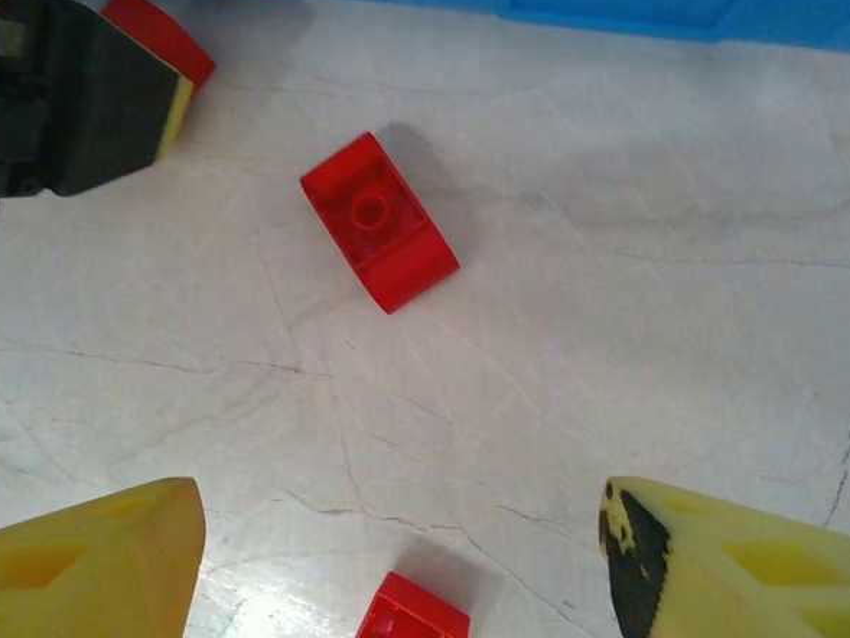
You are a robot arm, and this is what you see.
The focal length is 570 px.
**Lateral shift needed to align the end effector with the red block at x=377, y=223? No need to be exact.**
The sideways correction needed to align the end effector with the red block at x=377, y=223 is 7mm to the left.

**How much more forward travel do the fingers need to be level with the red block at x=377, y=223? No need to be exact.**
The approach-axis offset between the TCP and the red block at x=377, y=223 is 119mm.

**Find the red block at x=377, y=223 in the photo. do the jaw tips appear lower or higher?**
In the photo, the jaw tips appear lower than the red block at x=377, y=223.

